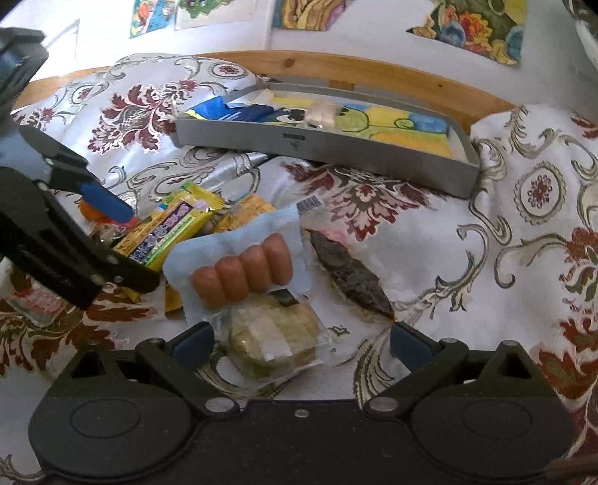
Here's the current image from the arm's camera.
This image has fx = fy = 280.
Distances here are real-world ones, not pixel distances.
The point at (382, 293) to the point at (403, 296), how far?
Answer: Just about 1.8cm.
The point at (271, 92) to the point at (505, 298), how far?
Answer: Just about 49.8cm.
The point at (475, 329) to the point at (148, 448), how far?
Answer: Just about 18.1cm.
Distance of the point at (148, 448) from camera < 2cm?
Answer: No.
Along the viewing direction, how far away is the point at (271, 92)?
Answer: The camera is 46.0cm from the point at (271, 92).
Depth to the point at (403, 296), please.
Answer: About 18.3cm from the camera.
